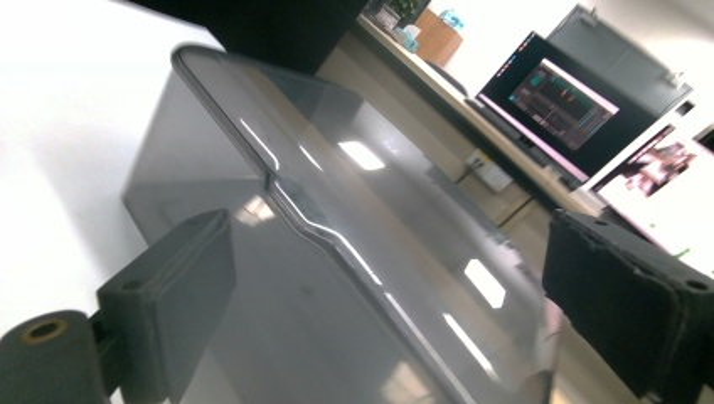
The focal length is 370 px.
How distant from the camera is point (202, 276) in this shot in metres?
0.076

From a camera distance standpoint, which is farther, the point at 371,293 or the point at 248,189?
the point at 248,189

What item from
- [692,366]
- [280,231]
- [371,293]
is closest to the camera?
[692,366]

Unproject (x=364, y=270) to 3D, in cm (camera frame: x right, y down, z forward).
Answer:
(0.3, 2.5, 13.3)

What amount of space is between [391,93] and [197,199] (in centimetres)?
142.2

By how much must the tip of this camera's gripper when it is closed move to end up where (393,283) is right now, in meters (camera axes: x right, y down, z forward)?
(0.005, 0.024, 0.024)

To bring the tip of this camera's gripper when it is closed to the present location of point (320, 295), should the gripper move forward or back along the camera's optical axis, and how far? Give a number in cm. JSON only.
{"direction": "forward", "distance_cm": 2.9}

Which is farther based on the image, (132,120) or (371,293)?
(132,120)

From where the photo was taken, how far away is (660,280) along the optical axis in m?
0.063

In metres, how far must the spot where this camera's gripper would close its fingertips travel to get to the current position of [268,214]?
0.060

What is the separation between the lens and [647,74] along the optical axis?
3.365 metres

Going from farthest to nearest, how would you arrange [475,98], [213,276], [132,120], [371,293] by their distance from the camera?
[475,98] > [132,120] > [371,293] > [213,276]

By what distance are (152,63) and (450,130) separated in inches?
47.14

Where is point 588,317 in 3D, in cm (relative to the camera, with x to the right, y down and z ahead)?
(5.1, 2.6, 8.0)

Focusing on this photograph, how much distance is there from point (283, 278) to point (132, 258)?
0.327ft

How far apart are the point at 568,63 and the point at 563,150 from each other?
14.10 inches

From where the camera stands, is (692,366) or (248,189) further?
(248,189)

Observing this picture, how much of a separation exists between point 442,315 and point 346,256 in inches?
1.75

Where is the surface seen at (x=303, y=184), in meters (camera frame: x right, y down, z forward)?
(-0.022, -0.007, 0.151)

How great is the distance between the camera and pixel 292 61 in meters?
1.335

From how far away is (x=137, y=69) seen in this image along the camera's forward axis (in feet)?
1.093

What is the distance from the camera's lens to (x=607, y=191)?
145.3 centimetres

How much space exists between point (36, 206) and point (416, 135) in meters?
1.381

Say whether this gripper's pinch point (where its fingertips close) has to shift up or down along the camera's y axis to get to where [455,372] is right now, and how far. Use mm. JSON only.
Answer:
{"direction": "down", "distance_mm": 50}

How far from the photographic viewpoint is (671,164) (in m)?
1.338

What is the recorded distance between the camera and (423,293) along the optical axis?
0.472 ft

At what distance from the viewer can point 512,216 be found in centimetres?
135.2
